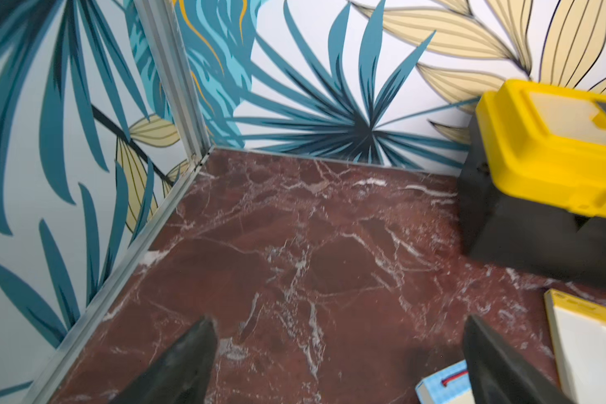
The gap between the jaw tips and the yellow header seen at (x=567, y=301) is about 365 mm.
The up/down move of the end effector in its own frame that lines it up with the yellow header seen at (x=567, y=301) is 187 mm down.
